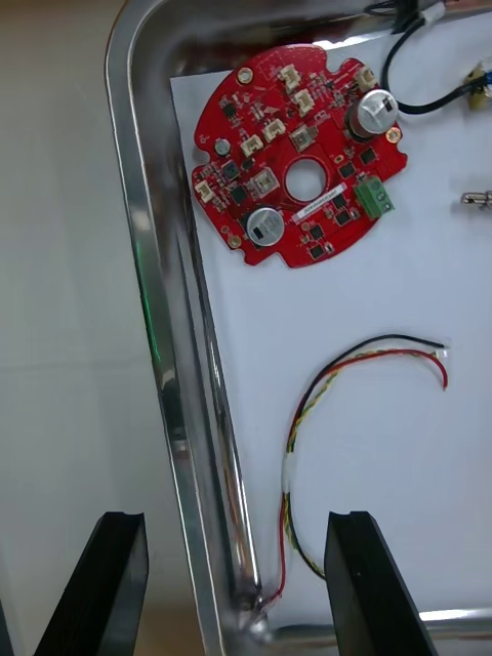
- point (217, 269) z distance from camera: 7.8 inches.
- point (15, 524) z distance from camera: 9.3 inches.
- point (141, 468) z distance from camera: 8.9 inches.
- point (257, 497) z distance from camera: 8.7 inches.
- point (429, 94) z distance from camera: 7.0 inches.
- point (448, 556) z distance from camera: 8.7 inches.
